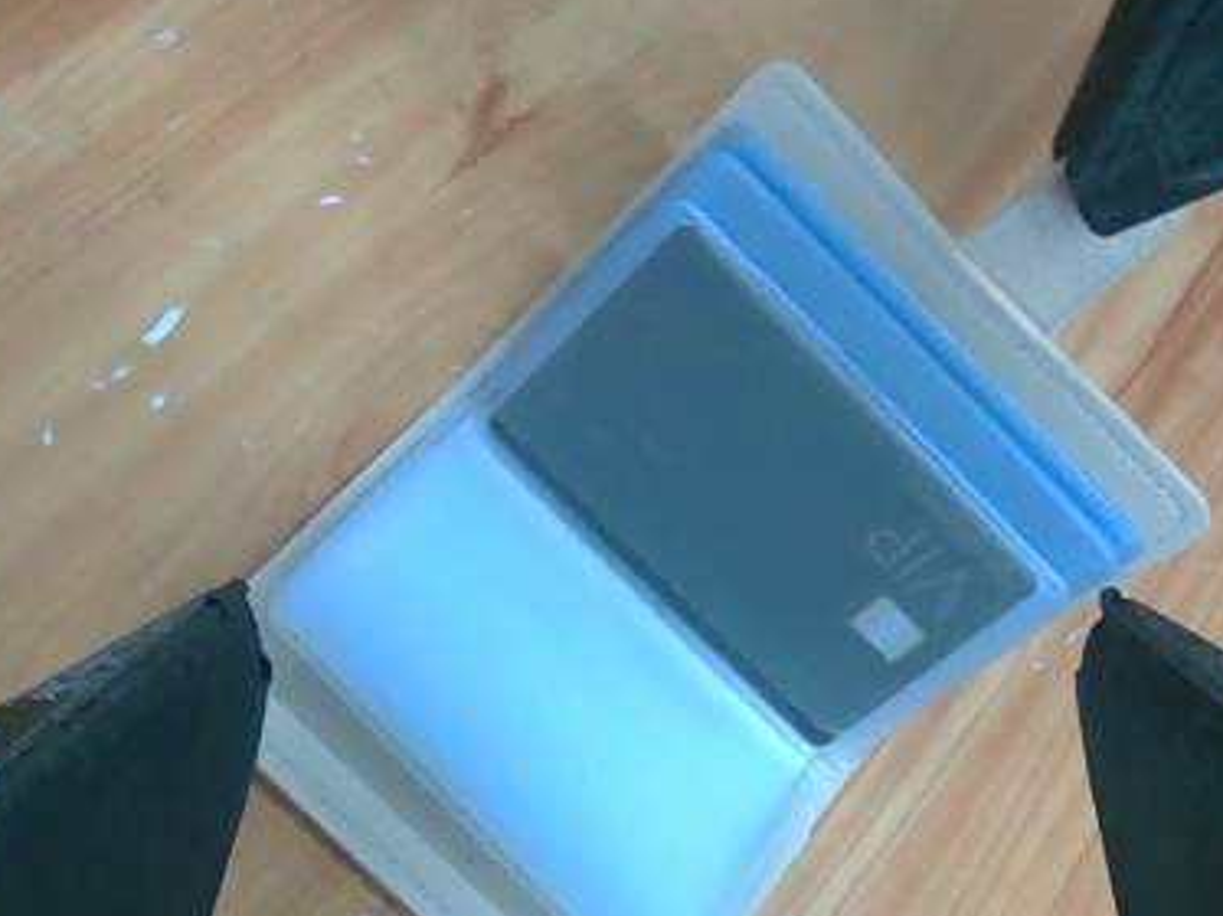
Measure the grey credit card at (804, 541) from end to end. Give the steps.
True size ≈ 8.3 cm
Edge pixels: (584, 321), (929, 666)
Apparent size = √((929 − 584)² + (666 − 321)²) = 488 px
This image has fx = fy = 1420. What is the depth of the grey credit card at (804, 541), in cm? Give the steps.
Distance from the camera = focal length × true size / apparent size = 1420 × 8.3 / 488 = 24.2 cm
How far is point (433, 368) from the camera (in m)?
0.26
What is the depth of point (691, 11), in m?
0.30
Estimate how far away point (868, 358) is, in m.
0.22
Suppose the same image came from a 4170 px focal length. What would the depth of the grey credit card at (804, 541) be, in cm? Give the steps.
Distance from the camera = focal length × true size / apparent size = 4170 × 8.3 / 488 = 70.9 cm
